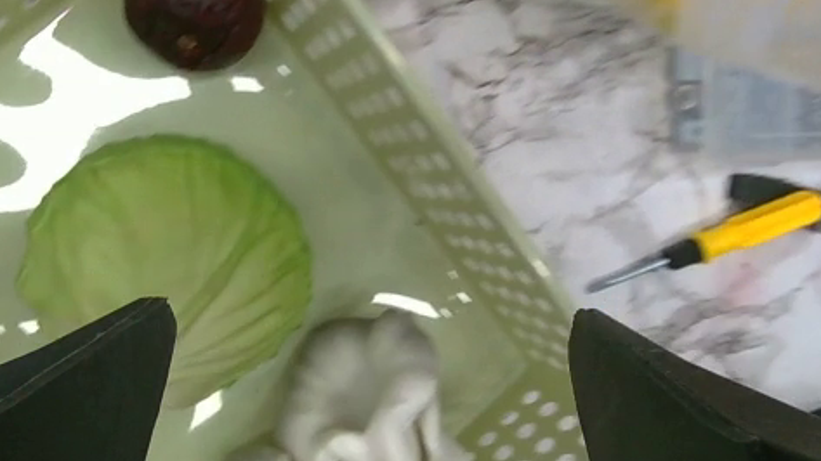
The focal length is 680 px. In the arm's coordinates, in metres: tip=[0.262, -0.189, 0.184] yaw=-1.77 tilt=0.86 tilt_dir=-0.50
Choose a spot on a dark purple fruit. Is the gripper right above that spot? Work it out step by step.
Dark purple fruit: pixel (193, 6)
Going straight down, the gripper lands at: (286, 274)
Error right in the image ≈ -0.029 m
Error up in the image ≈ 0.096 m
Image right, in the arm's axes = (cos(yaw), sin(yaw)) = (cos(-1.77), sin(-1.77)) = (-0.198, -0.980)
Image up, in the arm's axes = (-sin(yaw), cos(yaw)) = (0.980, -0.198)
Move = error right × image right + error up × image up = -0.029 × (-0.198, -0.980) + 0.096 × (0.980, -0.198) = (0.100, 0.009) m
New position = tip + move = (0.262, -0.189) + (0.100, 0.009) = (0.362, -0.180) m
Length of the move = √(0.100² + 0.009²) = 0.100 m
Lined up (within 0.02 m)? 0.100 ≥ 0.02, so no
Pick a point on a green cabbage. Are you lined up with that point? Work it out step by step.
Green cabbage: pixel (155, 215)
Going straight down, the gripper lands at: (286, 274)
Error right in the image ≈ -0.043 m
Error up in the image ≈ 0.022 m
Image right, in the arm's axes = (cos(yaw), sin(yaw)) = (cos(-1.77), sin(-1.77)) = (-0.198, -0.980)
Image up, in the arm's axes = (-sin(yaw), cos(yaw)) = (0.980, -0.198)
Move = error right × image right + error up × image up = -0.043 × (-0.198, -0.980) + 0.022 × (0.980, -0.198) = (0.030, 0.038) m
New position = tip + move = (0.262, -0.189) + (0.030, 0.038) = (0.292, -0.151) m
Length of the move = √(0.030² + 0.038²) = 0.048 m
Lined up (within 0.02 m)? 0.048 ≥ 0.02, so no
